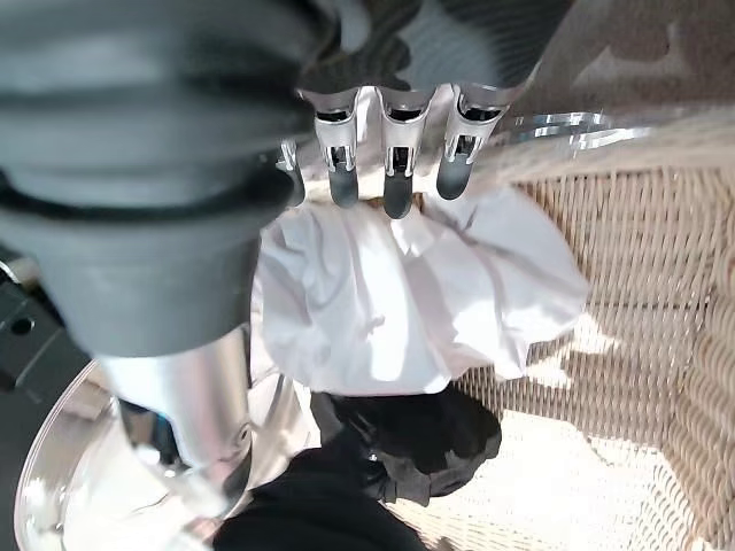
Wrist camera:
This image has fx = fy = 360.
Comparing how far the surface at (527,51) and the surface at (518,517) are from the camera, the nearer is the surface at (527,51).
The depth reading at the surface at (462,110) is 118 mm.
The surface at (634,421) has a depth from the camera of 284 mm.
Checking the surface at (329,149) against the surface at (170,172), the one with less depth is the surface at (170,172).
